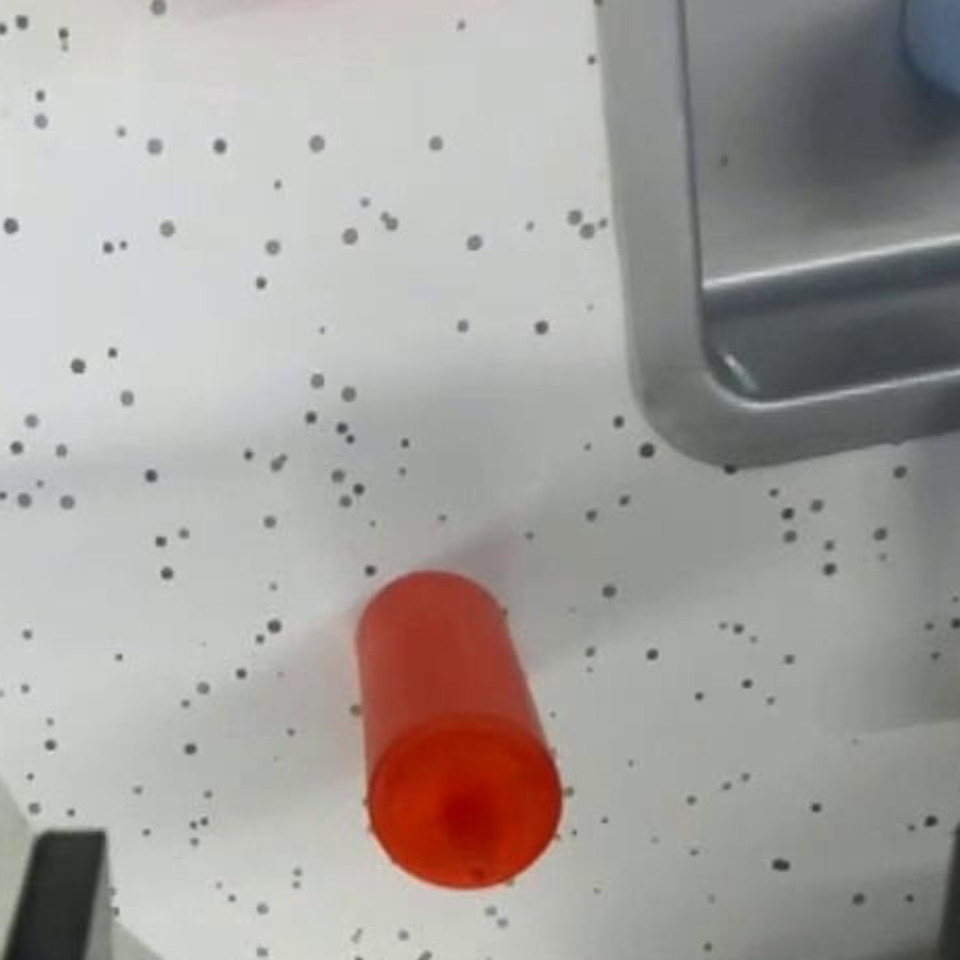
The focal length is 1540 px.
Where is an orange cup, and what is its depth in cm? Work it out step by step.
Position in the image: (466, 786)
Edges: (364, 735), (539, 723)
Apparent size = √((539 - 364)² + (735 - 723)²) = 175 px
Real size ≈ 3.1 cm
Distance = focal length · real size / apparent size = 1540 · 3.1 / 175 = 27.3 cm
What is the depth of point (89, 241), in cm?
31.5
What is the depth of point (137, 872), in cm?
37.6
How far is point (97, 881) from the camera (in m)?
0.142
